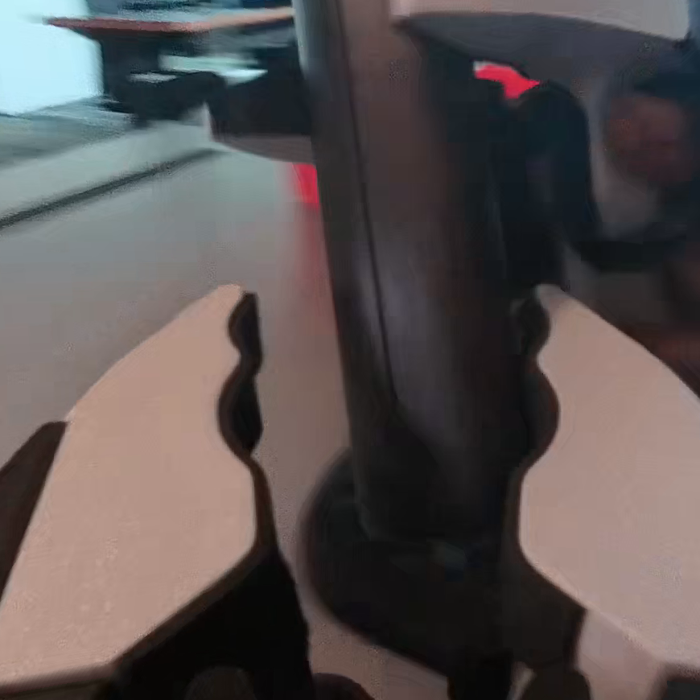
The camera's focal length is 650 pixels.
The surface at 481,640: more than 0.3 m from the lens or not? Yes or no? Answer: no
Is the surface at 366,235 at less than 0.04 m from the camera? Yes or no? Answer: no
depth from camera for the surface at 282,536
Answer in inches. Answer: 9.9 in
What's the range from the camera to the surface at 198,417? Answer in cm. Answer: 9.3 cm
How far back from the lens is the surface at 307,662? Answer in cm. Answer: 20.1 cm
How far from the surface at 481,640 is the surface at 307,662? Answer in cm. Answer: 5.4 cm
